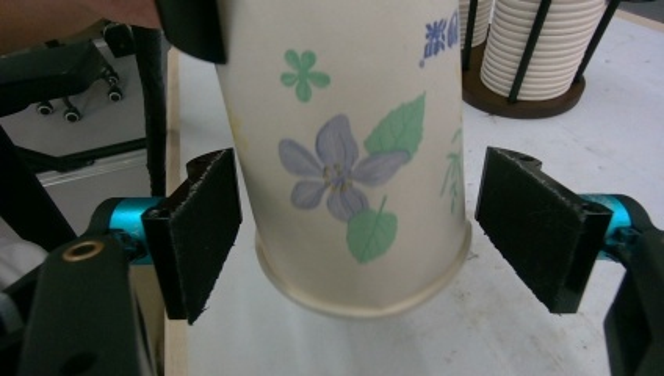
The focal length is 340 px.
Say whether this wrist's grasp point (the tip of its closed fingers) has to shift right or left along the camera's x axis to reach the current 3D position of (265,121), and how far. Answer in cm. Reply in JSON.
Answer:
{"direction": "left", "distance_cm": 2.5}

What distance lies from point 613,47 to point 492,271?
0.320 m

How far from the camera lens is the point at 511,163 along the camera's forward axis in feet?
0.307

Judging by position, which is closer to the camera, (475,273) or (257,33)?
(257,33)

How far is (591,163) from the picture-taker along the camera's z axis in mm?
237

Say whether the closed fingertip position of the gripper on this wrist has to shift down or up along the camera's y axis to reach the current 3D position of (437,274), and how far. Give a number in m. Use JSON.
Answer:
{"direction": "down", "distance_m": 0.020}

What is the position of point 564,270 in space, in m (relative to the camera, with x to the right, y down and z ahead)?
(0.052, 0.018, 0.075)

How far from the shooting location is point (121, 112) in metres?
1.599

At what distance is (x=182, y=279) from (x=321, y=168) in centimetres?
4.0

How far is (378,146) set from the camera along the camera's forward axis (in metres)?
0.076

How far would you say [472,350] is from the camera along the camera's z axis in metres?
0.161

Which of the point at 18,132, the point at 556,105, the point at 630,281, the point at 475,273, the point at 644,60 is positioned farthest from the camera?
the point at 18,132

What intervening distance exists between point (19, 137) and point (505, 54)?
6.577ft

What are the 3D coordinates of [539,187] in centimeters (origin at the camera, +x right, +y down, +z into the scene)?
(5.1, 0.0, 8.3)

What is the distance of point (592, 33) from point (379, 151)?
11.10 inches

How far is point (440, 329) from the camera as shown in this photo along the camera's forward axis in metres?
0.169

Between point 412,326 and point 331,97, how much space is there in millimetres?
142

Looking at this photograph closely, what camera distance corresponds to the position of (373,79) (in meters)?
0.070

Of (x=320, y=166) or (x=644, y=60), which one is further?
(x=644, y=60)

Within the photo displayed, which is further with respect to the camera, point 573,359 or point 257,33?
point 573,359

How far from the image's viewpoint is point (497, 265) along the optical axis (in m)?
0.190

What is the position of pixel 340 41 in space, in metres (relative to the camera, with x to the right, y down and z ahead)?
(0.002, -0.029, 0.067)

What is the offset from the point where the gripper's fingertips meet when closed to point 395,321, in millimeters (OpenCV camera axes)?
(24, 62, 61)

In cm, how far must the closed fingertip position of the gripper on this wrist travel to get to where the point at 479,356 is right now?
10.5

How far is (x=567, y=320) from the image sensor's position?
166mm

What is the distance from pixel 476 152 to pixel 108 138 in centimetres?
161.7

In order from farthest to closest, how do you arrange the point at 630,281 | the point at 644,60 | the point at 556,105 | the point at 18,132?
1. the point at 18,132
2. the point at 644,60
3. the point at 556,105
4. the point at 630,281
